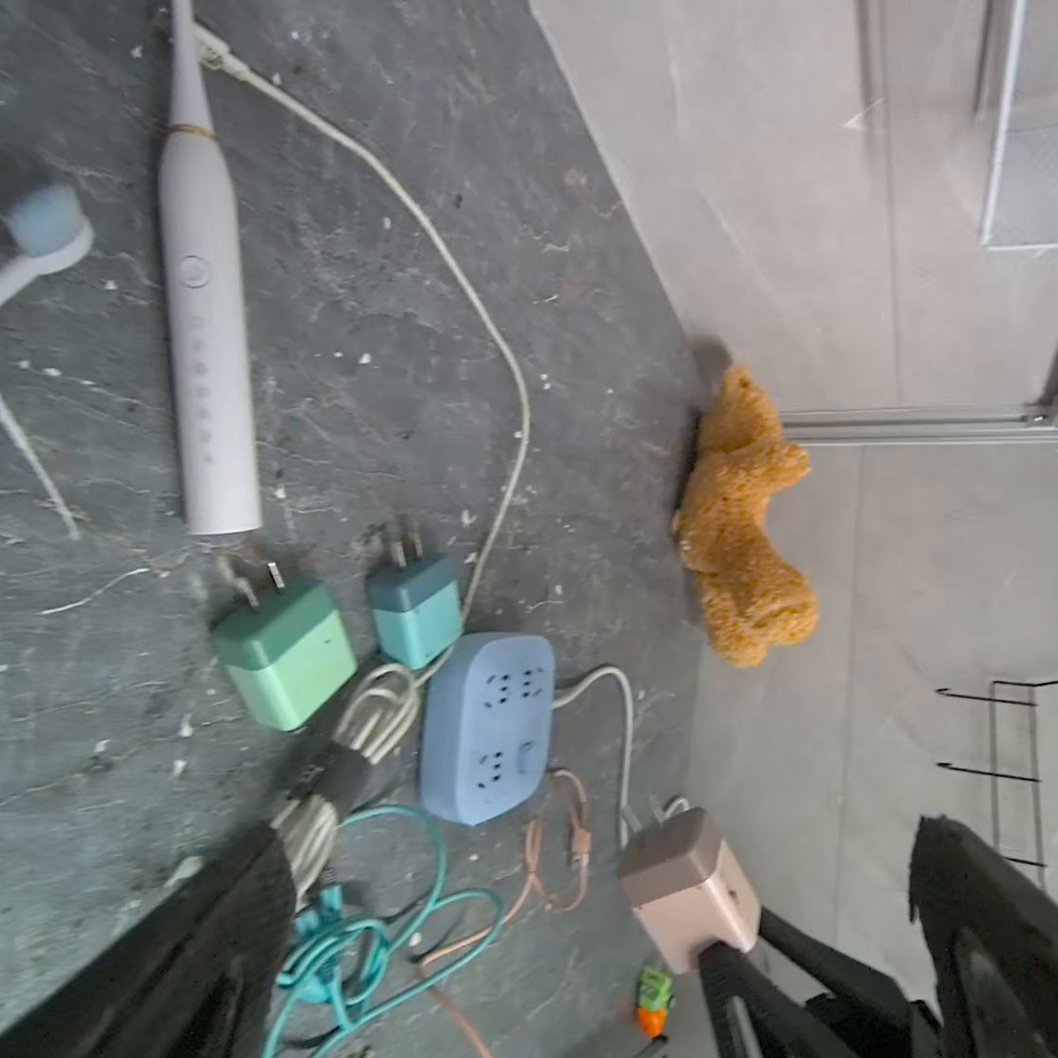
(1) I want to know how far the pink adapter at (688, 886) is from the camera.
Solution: Roughly 23.9 centimeters from the viewpoint.
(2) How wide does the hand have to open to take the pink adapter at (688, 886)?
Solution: Probably around 4.4 centimeters.
